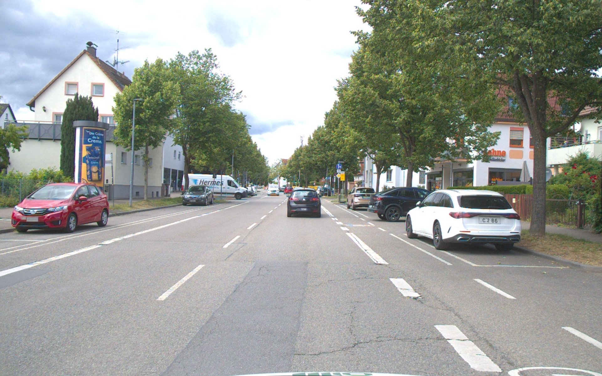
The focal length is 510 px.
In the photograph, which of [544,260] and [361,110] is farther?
[361,110]

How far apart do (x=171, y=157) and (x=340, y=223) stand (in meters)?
53.4

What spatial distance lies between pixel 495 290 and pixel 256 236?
353 inches

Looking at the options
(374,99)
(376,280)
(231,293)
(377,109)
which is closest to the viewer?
(231,293)

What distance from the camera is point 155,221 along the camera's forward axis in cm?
2138

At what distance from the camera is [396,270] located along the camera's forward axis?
9.41m

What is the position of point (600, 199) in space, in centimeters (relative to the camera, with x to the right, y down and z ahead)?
(985, 47, 1692)

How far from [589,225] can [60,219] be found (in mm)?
17868

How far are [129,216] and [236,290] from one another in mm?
18666

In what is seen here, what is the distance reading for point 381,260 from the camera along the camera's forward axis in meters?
10.5

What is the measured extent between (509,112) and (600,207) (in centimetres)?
429

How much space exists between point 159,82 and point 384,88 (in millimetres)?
14745

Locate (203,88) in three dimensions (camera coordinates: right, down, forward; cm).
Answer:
(-820, -734, 4051)

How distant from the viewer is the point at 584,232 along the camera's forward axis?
1684 cm

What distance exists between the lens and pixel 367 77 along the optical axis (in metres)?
29.5

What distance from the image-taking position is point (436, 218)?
42.3 feet

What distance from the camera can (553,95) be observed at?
1626 cm

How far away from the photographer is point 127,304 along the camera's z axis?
21.4 ft

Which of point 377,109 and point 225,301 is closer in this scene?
point 225,301

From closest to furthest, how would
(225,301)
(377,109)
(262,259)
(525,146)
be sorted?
1. (225,301)
2. (262,259)
3. (377,109)
4. (525,146)

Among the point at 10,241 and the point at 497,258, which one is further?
the point at 10,241

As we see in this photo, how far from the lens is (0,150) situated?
32960 mm

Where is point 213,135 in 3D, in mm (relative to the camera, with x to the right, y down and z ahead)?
(-7533, -3856, 41433)
